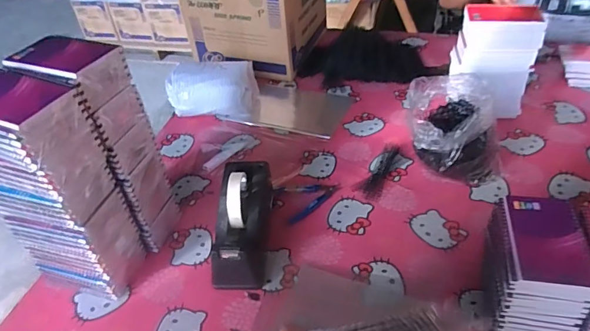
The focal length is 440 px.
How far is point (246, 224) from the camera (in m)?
0.670
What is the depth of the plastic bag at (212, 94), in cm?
102.2
